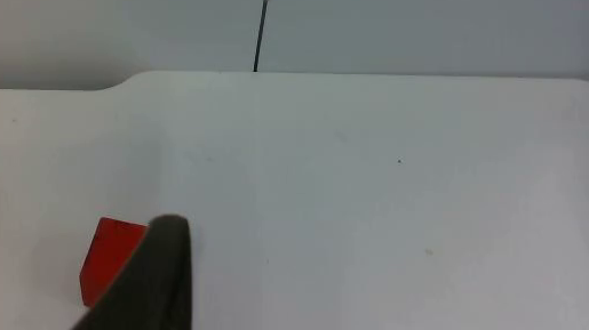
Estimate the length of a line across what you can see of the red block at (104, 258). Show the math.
Real span: about 6.4 cm
Edges: (82, 298), (125, 221)
Span in pixels = sqrt((125 - 82)^2 + (298 - 221)^2) = 88 px
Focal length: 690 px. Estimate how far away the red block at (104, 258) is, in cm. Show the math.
Depth = focal length * real span / span in pixels = 690 * 6.4 / 88 = 50.2 cm
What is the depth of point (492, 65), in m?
0.749
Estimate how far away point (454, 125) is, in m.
0.699
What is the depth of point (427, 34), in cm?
70.7
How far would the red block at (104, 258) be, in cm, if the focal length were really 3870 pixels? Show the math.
Depth = focal length * real span / span in pixels = 3870 * 6.4 / 88 = 281.5 cm
